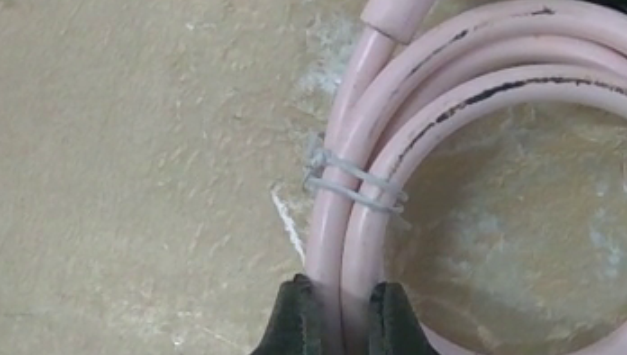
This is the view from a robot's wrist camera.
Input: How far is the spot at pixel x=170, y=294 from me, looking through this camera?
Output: About 7.4 in
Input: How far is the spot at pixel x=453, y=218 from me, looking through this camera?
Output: About 6.8 in
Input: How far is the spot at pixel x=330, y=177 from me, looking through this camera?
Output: About 5.6 in
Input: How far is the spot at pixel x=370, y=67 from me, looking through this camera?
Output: About 5.9 in
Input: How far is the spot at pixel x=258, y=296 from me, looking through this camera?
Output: About 7.1 in
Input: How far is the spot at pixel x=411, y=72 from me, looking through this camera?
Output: About 5.7 in
